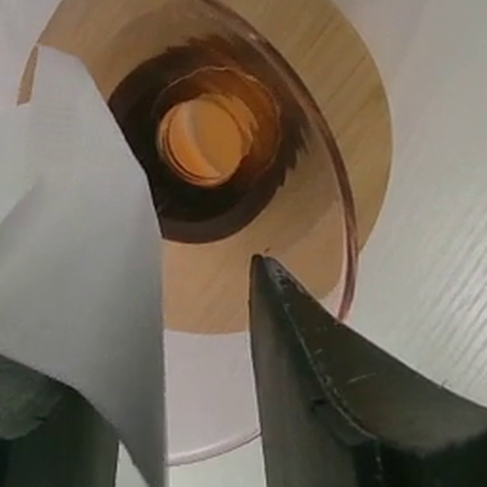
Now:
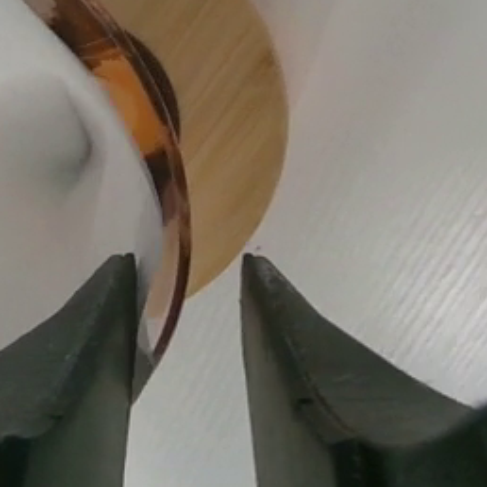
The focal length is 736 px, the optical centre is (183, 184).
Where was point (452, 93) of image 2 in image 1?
out of view
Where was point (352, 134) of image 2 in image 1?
[429, 137]
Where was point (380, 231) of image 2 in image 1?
[456, 230]
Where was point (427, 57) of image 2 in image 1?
out of view
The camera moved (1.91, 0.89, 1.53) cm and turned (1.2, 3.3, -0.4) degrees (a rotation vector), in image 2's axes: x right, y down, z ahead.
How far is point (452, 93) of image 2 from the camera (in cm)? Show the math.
Same point in image 1: out of view, so can't triangulate
Depth ~ 32.6 cm
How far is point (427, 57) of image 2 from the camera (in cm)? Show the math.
Same point in image 1: out of view, so can't triangulate
Depth ~ 32.7 cm
